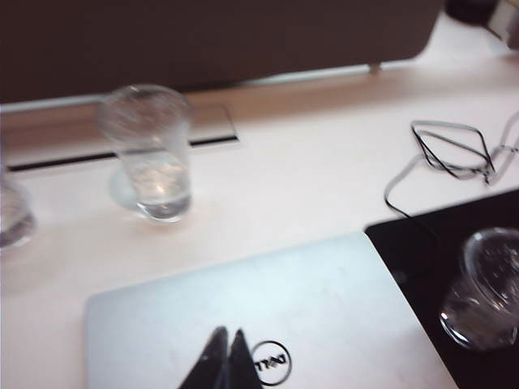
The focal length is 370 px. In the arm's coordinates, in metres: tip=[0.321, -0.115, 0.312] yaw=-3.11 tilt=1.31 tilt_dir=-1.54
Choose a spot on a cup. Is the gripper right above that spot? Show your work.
Cup: pixel (482, 287)
Where the gripper would land: below the picture
Gap right in the picture: about 0.201 m
Gap up in the picture: about 0.135 m
Picture right, in the arm's axes = (cos(yaw), sin(yaw)) = (cos(-3.11), sin(-3.11)) = (-1.000, -0.032)
Picture up, in the arm's axes = (-sin(yaw), cos(yaw)) = (0.032, -1.000)
Move = gap right * picture right + gap up * picture up = 0.201 * (-1.000, -0.032) + 0.135 * (0.032, -1.000) = (-0.197, -0.141) m
Target = tip + move = (0.321, -0.115) + (-0.197, -0.141) = (0.124, -0.256) m
Length of the move = sqrt((-0.197)^2 + (-0.141)^2) = 0.242 m
Lined up (within 0.02 m)? 0.242 >= 0.02, so no
